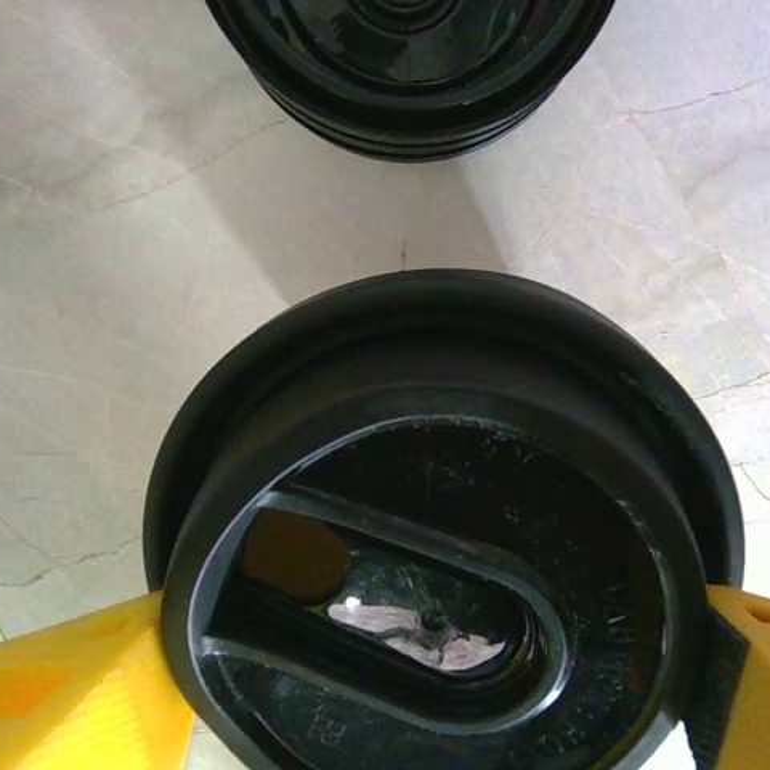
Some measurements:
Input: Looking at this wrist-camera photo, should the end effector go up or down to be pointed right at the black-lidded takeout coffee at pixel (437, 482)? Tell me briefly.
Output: Up.
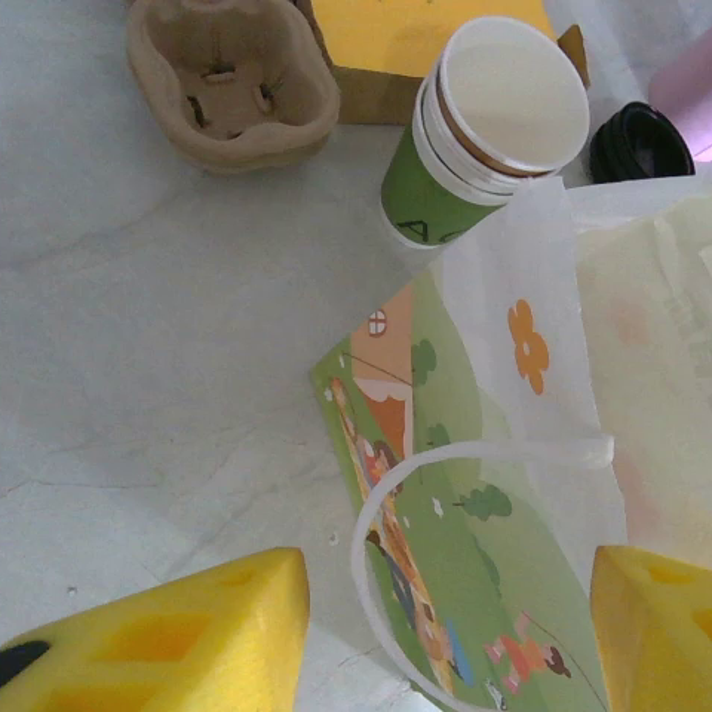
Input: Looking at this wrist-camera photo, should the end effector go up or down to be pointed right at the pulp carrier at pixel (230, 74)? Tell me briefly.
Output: Up.
